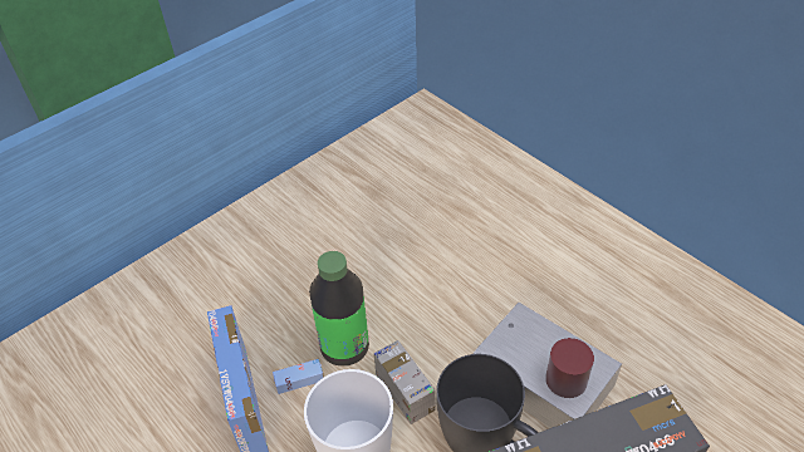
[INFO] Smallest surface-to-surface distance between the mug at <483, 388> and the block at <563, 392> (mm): 10
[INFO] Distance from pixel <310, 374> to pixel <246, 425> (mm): 113
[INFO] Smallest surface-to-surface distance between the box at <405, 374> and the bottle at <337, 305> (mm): 26
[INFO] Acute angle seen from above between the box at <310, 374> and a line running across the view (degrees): 18
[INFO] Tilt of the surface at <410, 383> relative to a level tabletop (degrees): 0
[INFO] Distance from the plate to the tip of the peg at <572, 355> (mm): 46
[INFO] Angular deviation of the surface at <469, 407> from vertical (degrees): 90
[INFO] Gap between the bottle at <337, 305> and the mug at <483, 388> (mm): 113
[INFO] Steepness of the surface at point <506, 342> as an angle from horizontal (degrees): 0
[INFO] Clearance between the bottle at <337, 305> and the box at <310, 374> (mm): 10
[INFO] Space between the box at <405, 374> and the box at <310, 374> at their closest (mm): 58
